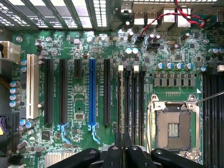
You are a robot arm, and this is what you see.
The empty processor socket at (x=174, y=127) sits 0.198 metres from the camera.
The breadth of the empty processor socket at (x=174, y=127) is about 0.050 metres.
